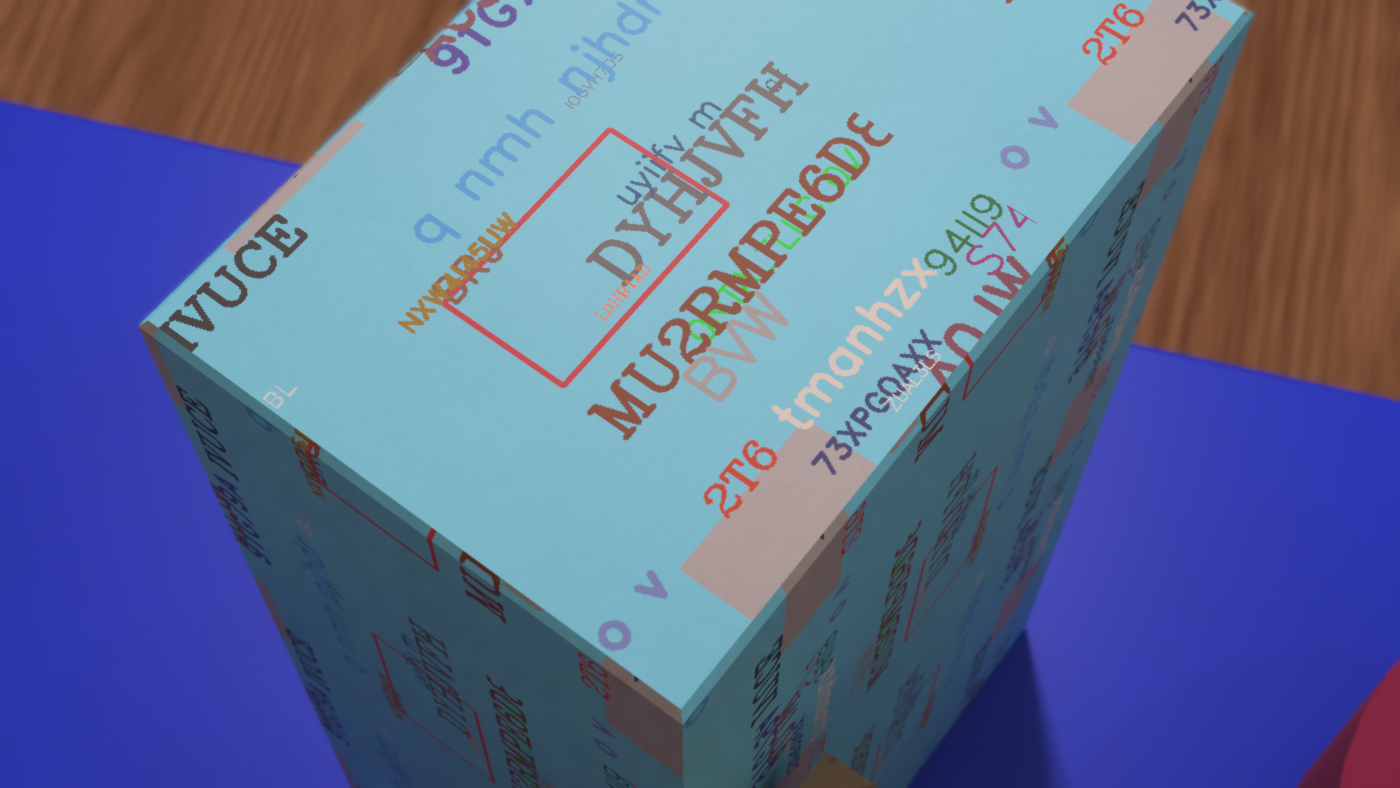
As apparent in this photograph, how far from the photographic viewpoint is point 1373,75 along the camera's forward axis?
1.290 m

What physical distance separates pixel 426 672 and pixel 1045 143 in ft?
0.283

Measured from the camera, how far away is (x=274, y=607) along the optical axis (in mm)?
255

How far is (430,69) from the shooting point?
210 millimetres

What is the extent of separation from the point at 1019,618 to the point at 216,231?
167 mm

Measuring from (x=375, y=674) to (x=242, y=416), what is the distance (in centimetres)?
5.8

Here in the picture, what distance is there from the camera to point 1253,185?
1.251m

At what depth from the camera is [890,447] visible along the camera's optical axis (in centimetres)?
19.1

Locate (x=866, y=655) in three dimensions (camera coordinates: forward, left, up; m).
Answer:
(0.239, -0.019, -0.030)

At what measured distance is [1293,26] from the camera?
1.307m

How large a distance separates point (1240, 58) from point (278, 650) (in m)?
1.049

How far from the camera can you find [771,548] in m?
0.186

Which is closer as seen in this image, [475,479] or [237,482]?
[475,479]

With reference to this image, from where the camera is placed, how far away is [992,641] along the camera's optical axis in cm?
33.3

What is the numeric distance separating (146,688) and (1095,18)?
0.213 m

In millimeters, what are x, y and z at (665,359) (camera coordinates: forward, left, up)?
(195, 3, 3)

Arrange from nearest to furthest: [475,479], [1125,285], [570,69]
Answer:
[475,479] → [570,69] → [1125,285]

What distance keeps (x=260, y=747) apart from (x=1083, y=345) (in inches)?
6.75

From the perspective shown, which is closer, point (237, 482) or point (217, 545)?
point (237, 482)

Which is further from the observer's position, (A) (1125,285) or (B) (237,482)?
(A) (1125,285)

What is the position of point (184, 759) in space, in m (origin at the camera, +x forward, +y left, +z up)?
(0.350, 0.085, -0.060)

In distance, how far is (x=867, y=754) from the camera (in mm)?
286

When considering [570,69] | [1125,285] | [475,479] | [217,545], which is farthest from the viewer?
[217,545]
